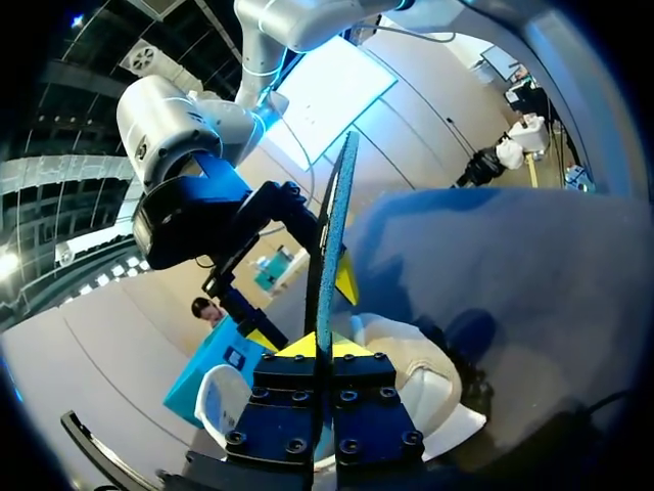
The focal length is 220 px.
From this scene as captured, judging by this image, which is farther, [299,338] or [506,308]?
[299,338]

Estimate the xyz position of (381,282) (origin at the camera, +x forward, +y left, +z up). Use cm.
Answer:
(37.6, -10.1, -5.8)

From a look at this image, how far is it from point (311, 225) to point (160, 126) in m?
0.17

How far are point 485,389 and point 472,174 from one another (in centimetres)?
228.6

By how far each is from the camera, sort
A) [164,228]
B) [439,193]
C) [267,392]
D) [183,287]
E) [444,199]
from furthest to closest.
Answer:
[183,287] → [439,193] → [444,199] → [164,228] → [267,392]

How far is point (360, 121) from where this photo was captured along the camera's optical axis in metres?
1.82

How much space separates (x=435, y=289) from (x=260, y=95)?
2.035ft

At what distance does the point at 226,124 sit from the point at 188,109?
87 millimetres

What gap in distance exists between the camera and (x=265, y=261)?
2.01 metres

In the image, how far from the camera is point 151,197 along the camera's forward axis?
0.310 feet

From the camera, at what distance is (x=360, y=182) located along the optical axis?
2047 millimetres

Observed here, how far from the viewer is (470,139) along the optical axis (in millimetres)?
1721

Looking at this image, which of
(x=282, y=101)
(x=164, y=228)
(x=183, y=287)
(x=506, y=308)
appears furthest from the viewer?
(x=183, y=287)

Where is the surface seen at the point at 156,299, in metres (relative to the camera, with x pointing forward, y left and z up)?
(1.717, 1.764, -0.508)

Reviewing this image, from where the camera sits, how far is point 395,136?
184.2 centimetres

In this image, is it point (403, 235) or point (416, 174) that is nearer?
point (403, 235)

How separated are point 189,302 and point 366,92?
2674mm

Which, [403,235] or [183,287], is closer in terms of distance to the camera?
[403,235]

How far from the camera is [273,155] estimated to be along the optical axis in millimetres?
2049

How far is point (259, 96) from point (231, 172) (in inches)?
18.70

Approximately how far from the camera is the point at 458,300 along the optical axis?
0.20 meters

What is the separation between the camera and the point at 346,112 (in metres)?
1.33

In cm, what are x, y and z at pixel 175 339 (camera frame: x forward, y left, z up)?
(153.2, 139.7, -82.3)
